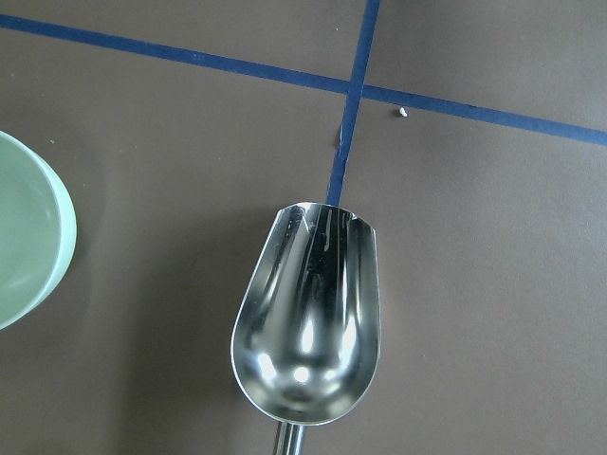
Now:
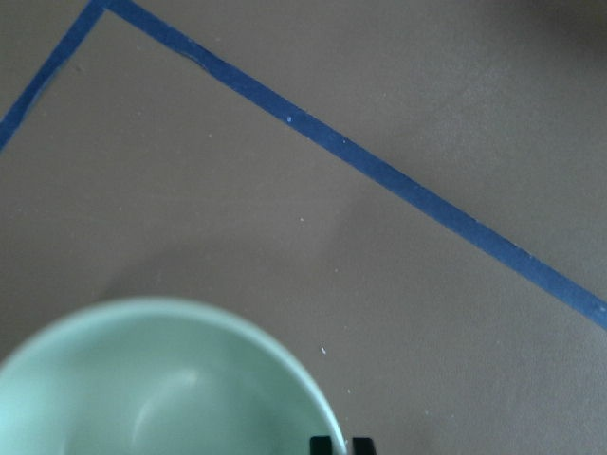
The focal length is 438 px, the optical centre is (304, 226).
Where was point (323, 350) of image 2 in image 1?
[52, 141]
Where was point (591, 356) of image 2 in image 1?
[198, 84]
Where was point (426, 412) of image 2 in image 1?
[121, 150]
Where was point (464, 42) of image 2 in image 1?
out of view
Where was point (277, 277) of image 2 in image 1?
[11, 111]
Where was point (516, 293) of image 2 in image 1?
[146, 66]
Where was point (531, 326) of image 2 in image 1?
[160, 80]
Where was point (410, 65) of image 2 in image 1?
out of view
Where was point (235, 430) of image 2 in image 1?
[20, 202]
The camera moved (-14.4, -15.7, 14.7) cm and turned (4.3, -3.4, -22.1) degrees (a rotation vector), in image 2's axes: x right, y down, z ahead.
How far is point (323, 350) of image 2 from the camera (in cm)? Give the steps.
Match in image 1: (52, 141)
Lens distortion: small
Corrected for the turn = (52, 141) rotated by (-4.3, 3.4, 22.1) degrees = (131, 97)
Parallax in y = 97 - 350 = -253 px
Pixels from centre = 97 - 226 = -129 px
Depth = (focal length * move down - pixels from centre * move ahead) / parallax = (438 * (-15.7) - (-129) * 14.7) / (-253) = (-6876.6 - (-1896.3)) / (-253) = -4980.3 / (-253) = 19.7 cm
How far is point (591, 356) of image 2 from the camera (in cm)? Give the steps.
Match in image 1: (198, 84)
Lens distortion: small
Corrected for the turn = (198, 84) rotated by (-4.3, 3.4, 22.1) degrees = (279, 96)
Parallax in x = 279 - 591 = -312 px
Pixels from centre = 279 - 304 = -25 px
Depth = (focal length * move right - pixels from centre * move ahead) / parallax = (438 * (-14.4) - (-25) * 14.7) / (-312) = (-6307.2 - (-367.5)) / (-312) = -5939.7 / (-312) = 19.0 cm
